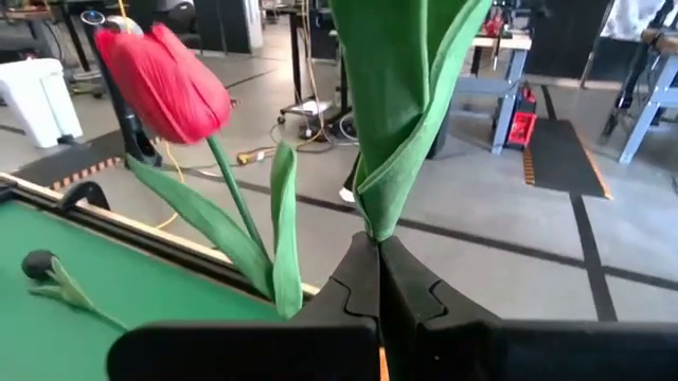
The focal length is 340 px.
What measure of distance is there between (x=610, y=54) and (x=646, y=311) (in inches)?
165.60

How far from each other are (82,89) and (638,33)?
6.664 meters

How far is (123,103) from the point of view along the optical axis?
7.761 feet

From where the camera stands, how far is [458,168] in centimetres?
254.1

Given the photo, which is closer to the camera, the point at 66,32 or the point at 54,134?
the point at 54,134

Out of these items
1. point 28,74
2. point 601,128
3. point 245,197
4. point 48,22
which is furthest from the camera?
point 48,22

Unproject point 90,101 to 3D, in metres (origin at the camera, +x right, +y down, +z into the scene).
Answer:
(-2.812, -1.011, 3.761)

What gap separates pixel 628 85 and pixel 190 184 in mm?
3522

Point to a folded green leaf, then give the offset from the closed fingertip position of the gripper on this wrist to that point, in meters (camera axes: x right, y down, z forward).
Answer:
[373, 217], offset (-0.002, -0.011, -0.007)

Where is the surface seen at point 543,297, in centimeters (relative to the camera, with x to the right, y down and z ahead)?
(88.0, 46.6, 149.8)

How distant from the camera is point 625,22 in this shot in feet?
13.599

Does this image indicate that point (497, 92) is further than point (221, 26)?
No

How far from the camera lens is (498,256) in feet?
5.655

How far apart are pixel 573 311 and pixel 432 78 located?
5.649 ft

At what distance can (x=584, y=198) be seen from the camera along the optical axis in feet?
7.150

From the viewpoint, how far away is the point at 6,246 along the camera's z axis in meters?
0.516

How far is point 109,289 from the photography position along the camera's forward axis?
44.4 cm

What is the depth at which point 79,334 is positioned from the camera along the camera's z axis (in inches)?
15.21
